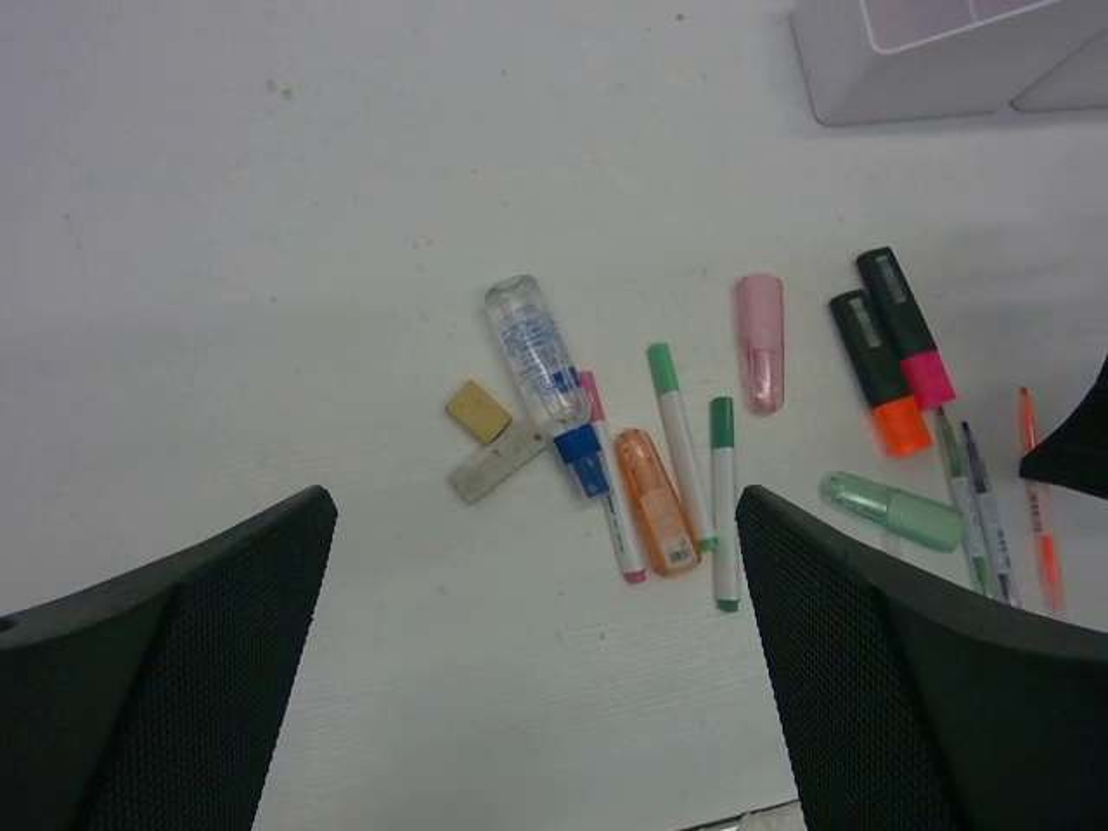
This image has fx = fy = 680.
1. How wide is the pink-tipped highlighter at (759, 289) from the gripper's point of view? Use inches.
Something like 1 in.
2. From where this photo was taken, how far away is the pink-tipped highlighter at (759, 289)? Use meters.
0.41 m, roughly.
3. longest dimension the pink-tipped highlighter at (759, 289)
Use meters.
My estimate is 0.09 m.
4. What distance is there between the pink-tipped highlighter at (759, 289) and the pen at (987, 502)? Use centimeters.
Roughly 19 cm in a straight line.
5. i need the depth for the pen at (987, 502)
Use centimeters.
Maybe 41 cm.
